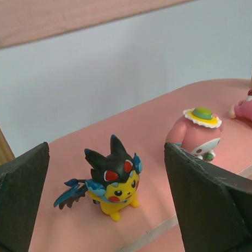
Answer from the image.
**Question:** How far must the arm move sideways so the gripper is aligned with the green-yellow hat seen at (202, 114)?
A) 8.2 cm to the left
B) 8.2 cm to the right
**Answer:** B) 8.2 cm to the right

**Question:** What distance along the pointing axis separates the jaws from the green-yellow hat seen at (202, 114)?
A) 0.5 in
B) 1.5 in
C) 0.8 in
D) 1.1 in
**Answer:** B) 1.5 in

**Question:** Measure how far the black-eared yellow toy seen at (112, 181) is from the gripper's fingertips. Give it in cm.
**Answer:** 2.3 cm

